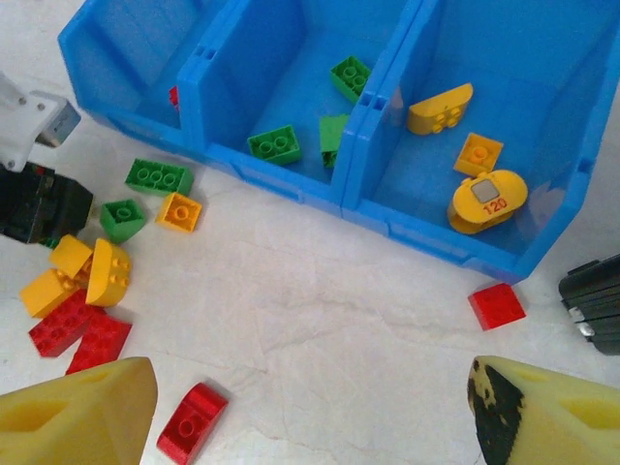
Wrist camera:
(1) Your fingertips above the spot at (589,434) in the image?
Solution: Yes
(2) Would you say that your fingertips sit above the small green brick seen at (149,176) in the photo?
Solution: No
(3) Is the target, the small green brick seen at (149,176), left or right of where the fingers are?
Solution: Left
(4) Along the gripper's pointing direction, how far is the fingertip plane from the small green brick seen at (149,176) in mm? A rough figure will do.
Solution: 318 mm
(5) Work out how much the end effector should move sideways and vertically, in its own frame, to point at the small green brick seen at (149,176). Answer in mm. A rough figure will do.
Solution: 168 mm left and 51 mm down
